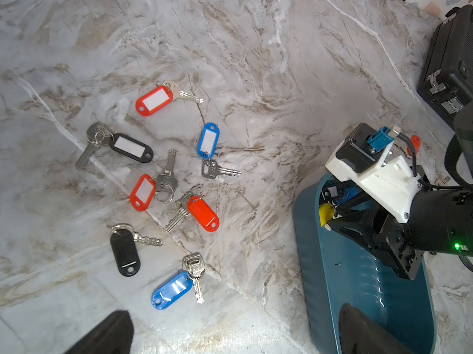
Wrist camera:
<question>Which is nearer to bumping into the bottom border of the picture: the blue-tagged key located at (x=178, y=286) or the silver key located at (x=210, y=168)?
1. the blue-tagged key
2. the silver key</question>
<answer>1. the blue-tagged key</answer>
<question>Moving a pointer leftward across the image, is the silver key located at (x=210, y=168) reached after the black-tagged key located at (x=122, y=238)?
1. yes
2. no</question>
<answer>2. no</answer>
<question>When the wrist drifts right in the image from above the silver key located at (x=210, y=168), is it going away from or toward the black-tagged key located at (x=122, y=238)?
1. toward
2. away from</question>
<answer>2. away from</answer>
